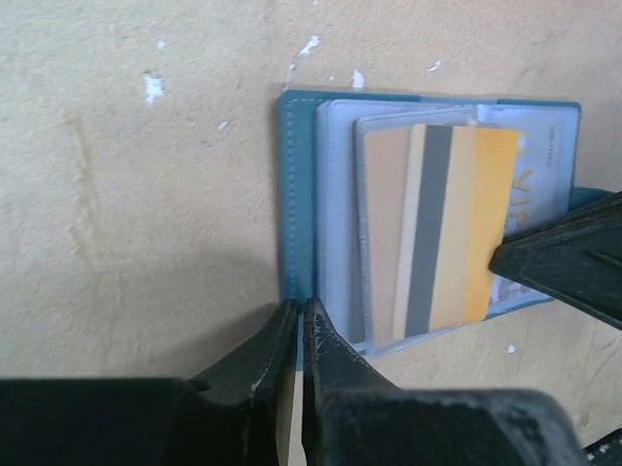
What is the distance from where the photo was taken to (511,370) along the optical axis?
22.3 centimetres

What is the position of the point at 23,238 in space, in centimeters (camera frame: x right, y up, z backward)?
(-8.0, -0.1, -11.6)

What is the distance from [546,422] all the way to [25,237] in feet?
0.429

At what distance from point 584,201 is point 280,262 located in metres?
0.163

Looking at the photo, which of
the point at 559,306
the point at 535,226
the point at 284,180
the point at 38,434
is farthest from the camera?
the point at 559,306

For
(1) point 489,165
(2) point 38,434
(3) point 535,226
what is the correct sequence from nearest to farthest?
(2) point 38,434
(1) point 489,165
(3) point 535,226

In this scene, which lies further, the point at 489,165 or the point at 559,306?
the point at 559,306

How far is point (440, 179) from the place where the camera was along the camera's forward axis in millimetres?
156

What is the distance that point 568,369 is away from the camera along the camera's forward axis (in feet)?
0.811

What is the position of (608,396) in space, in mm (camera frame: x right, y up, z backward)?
(207, -114, -275)

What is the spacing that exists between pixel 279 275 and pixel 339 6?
0.097 meters

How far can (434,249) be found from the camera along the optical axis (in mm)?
163

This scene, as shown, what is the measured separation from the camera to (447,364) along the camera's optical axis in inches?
7.84

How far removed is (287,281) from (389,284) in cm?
4.0

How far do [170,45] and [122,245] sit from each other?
62mm

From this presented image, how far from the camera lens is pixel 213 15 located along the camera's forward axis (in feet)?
0.415

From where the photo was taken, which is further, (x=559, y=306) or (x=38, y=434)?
(x=559, y=306)

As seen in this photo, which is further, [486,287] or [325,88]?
[486,287]

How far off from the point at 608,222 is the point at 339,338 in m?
0.122

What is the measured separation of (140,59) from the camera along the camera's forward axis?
4.74 inches

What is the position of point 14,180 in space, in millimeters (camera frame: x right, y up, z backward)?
(-80, 14, -113)

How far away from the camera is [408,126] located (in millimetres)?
147

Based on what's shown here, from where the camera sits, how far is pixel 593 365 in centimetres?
25.9
